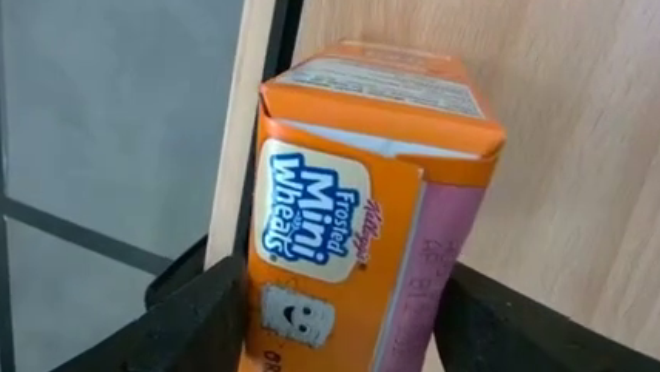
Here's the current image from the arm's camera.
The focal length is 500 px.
The distance between the lens and the spot at (534,223) is 20.2 centimeters.
Of the spot at (188,344) and the spot at (588,170), the one with the larger depth is the spot at (588,170).
In terms of distance to the camera, between the spot at (646,320) and the spot at (196,10) the larger belongs to the spot at (196,10).
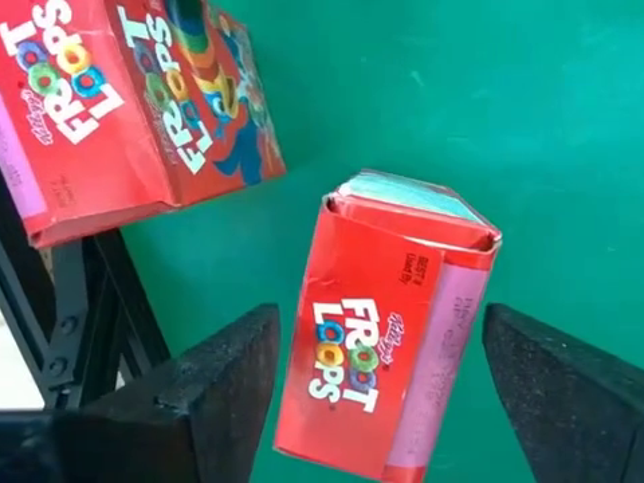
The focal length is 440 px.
The distance between the lens and the spot at (0,381) is 27.9 centimeters.
Of the spot at (30,197) and the spot at (306,181), the one with the larger depth is the spot at (306,181).
In terms of distance to the camera, between the spot at (352,413) and the spot at (483,24) the larger belongs to the spot at (483,24).
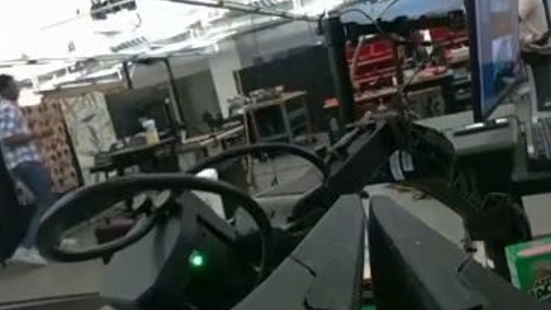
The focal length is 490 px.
The distance between the lens and the spot at (130,118) is 501.8 centimeters.
Of the spot at (298,214) and the spot at (79,21), the one with the larger depth is the spot at (79,21).
In terms of distance to the camera, between the spot at (402,234) and the spot at (502,8) the larger belongs to the spot at (502,8).
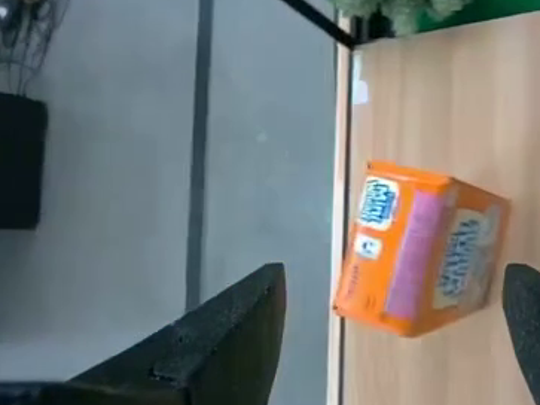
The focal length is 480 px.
The distance between the lens and the spot at (125,314) is 188.3 centimeters.
Of the spot at (17,289) and the spot at (289,33), the one with the larger depth is the spot at (17,289).
In terms of distance to the camera, between the spot at (23,9) and the spot at (116,85) the larger belongs to the spot at (23,9).
